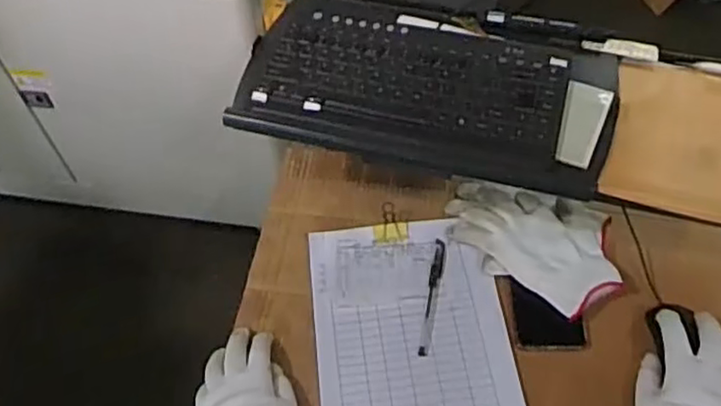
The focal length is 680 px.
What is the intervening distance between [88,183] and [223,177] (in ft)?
0.940

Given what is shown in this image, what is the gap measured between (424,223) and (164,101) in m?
0.758

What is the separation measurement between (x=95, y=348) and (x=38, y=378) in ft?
0.488

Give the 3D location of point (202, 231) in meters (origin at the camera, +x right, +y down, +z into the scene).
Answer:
(-0.379, 0.068, 1.619)

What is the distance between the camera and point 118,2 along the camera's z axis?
1244 mm

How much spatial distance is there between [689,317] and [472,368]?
0.234 metres

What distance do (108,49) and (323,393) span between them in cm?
86.3

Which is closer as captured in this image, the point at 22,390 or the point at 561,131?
the point at 561,131

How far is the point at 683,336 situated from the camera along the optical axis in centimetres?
68.7

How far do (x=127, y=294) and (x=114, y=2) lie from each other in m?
0.741

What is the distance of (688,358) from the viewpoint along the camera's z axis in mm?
667

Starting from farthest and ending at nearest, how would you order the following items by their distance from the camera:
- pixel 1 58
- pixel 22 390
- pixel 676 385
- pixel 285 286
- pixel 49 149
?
pixel 22 390, pixel 49 149, pixel 1 58, pixel 285 286, pixel 676 385

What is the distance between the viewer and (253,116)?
27.00 inches

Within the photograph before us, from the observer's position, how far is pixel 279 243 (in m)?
0.848

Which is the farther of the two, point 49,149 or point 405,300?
point 49,149

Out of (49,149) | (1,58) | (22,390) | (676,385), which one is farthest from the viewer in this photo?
(22,390)

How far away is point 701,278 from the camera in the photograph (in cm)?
76.8

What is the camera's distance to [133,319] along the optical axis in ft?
5.470

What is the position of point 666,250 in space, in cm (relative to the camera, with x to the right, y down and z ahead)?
(35.5, 5.5, 78.2)

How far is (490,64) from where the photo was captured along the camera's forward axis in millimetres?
702

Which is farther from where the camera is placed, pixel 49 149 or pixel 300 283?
pixel 49 149

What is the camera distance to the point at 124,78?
1320 millimetres

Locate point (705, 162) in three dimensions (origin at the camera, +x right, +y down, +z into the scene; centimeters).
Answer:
(33.6, -3.9, 65.9)
